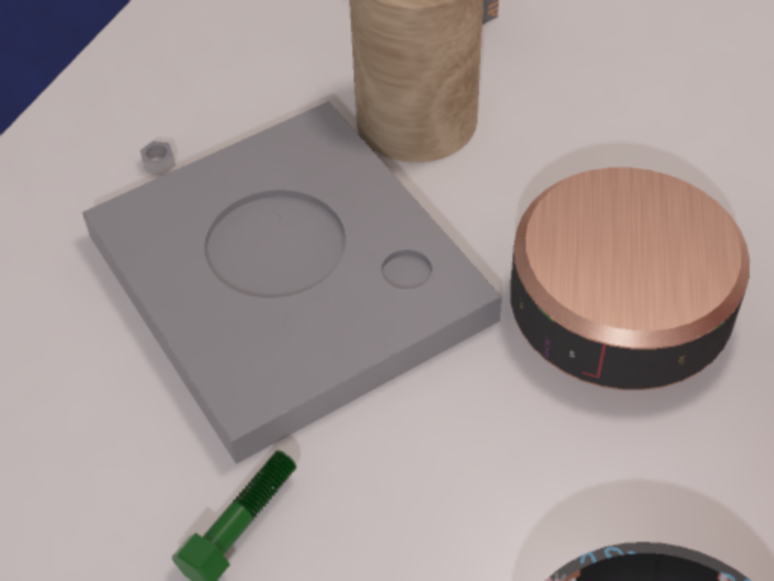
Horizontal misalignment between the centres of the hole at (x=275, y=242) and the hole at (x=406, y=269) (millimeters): 53
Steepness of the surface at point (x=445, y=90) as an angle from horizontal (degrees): 90
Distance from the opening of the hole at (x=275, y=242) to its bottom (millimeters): 4
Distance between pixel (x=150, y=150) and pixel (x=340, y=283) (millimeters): 117
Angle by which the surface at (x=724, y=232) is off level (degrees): 1
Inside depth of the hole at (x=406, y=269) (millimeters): 4
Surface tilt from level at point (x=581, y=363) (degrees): 90
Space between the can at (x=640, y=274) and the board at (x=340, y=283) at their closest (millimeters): 5
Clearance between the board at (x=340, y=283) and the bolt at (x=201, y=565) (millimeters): 8
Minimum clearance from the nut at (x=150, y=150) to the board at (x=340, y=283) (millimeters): 14
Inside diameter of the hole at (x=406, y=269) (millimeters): 19
